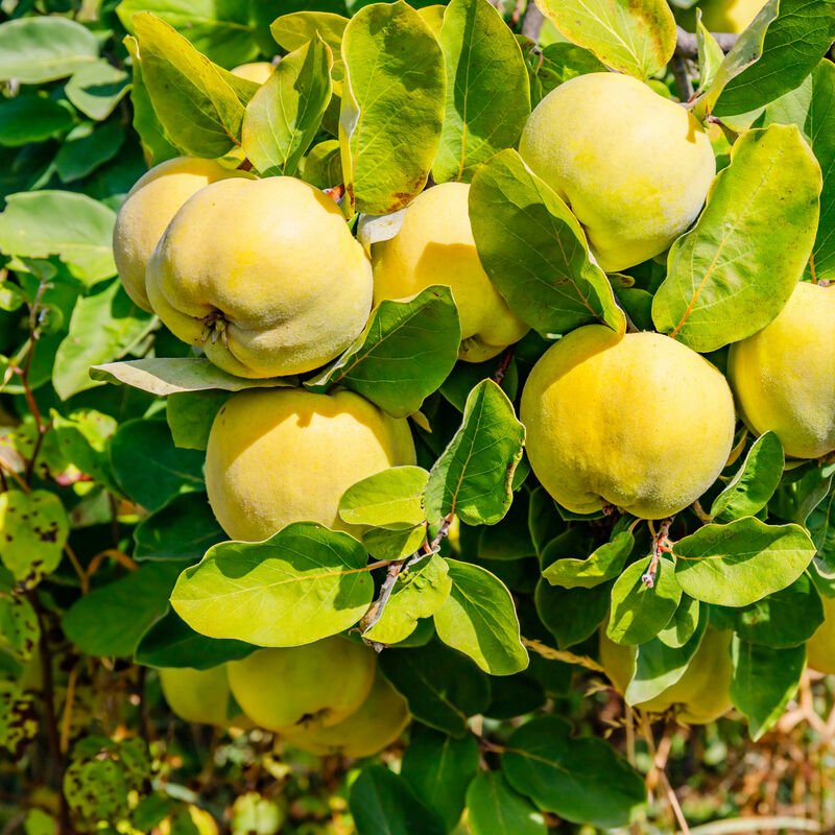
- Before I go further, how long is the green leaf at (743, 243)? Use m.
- Approximately 0.092 metres.
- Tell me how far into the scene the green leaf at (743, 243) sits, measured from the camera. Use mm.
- 595 millimetres from the camera.
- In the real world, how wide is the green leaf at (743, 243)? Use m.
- 0.044 metres wide.
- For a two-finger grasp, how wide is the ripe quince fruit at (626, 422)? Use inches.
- Probably around 3.2 inches.
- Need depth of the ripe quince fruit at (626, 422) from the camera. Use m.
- Somewhere near 0.577 metres.
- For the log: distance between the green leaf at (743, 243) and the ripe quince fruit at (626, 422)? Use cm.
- About 8.4 centimetres.
